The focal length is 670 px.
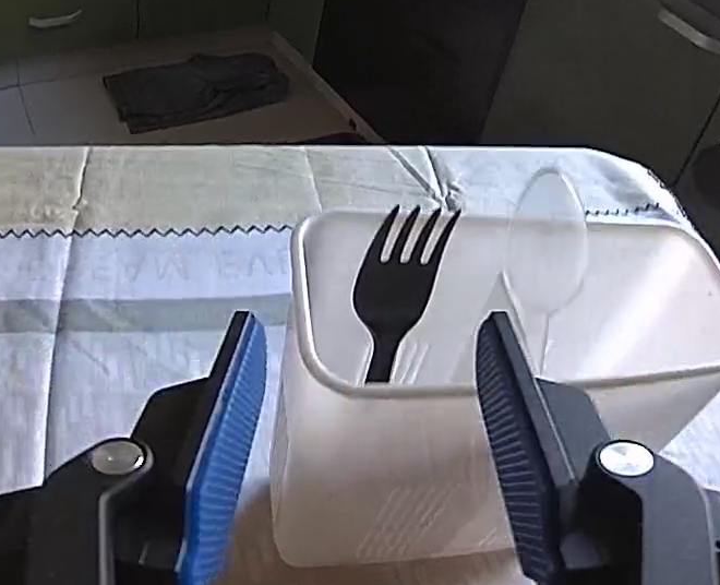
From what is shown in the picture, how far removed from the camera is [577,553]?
2.89 inches

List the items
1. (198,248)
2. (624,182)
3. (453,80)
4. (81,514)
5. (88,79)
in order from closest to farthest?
(81,514) → (198,248) → (624,182) → (453,80) → (88,79)

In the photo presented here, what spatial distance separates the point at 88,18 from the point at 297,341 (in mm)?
1689

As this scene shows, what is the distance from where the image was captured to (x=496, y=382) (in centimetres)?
11.0

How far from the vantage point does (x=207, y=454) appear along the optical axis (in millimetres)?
89

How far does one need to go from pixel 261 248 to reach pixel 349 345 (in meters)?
0.179

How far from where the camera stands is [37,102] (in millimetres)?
1556

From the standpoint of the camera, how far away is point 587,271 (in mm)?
223

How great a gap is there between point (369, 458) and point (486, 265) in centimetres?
7.2

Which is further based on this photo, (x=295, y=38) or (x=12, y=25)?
(x=295, y=38)

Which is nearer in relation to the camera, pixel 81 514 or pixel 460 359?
pixel 81 514

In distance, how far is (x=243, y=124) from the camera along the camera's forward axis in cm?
165.0

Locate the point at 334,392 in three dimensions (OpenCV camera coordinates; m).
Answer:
(-0.006, 0.023, 0.156)

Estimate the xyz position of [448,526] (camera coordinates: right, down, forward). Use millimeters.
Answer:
(33, 90, 244)

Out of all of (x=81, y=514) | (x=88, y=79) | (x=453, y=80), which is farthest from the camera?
(x=88, y=79)

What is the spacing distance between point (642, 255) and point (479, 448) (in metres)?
0.093

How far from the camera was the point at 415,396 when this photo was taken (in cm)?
15.8

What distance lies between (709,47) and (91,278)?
84.6cm

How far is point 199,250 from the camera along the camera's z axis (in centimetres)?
38.5

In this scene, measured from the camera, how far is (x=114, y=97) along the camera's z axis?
1.628m

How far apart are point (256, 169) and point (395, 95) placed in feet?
3.611

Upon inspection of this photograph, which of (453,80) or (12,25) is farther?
(12,25)

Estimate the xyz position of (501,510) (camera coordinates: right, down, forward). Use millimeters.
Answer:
(51, 83, 238)
